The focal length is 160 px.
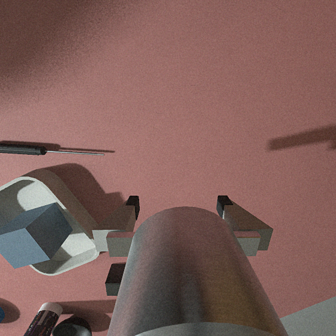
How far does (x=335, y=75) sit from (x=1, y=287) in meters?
0.702

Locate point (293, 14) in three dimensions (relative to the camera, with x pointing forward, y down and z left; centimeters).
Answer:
(18.4, -17.7, -14.5)

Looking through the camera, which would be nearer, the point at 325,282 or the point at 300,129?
the point at 300,129

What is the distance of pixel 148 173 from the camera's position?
252mm

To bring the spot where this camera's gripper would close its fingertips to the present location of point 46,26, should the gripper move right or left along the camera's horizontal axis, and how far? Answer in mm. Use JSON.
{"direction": "left", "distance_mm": 150}

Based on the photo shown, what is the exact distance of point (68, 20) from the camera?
182 millimetres

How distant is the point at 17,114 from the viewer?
21.7 cm

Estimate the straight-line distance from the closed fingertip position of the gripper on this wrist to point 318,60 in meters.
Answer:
0.252

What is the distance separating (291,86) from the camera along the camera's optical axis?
211mm

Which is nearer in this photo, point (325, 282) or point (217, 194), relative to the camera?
point (217, 194)

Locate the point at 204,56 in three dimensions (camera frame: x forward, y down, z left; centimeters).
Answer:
(19.7, -13.8, -4.6)

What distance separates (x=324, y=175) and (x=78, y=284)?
51.3cm

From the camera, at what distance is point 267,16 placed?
184mm

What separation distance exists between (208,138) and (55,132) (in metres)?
0.222

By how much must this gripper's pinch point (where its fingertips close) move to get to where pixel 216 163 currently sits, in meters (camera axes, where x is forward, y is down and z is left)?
(0.092, -0.041, -0.066)

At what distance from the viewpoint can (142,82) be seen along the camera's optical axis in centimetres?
20.6

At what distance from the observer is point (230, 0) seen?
17.8cm

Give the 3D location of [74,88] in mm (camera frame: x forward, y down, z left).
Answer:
(207, -104, 122)

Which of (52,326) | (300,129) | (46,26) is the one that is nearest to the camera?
(46,26)

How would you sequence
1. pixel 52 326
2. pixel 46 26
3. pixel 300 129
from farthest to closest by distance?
1. pixel 52 326
2. pixel 300 129
3. pixel 46 26

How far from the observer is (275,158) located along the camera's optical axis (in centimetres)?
24.7

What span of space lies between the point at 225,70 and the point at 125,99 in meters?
0.134

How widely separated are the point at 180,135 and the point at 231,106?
0.261 feet

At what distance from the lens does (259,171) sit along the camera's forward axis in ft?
0.834

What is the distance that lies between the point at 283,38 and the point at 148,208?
0.298m

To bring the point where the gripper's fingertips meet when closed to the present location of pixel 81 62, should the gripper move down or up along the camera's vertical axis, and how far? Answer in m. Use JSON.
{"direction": "up", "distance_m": 0.165}

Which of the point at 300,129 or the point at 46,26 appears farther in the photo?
the point at 300,129
